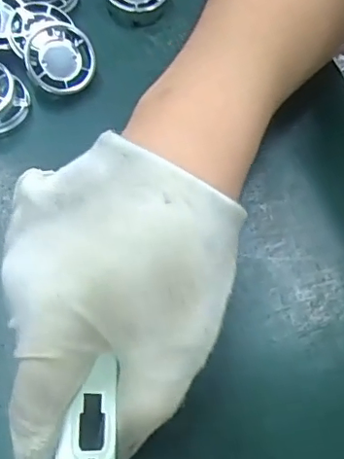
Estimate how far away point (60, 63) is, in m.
0.31
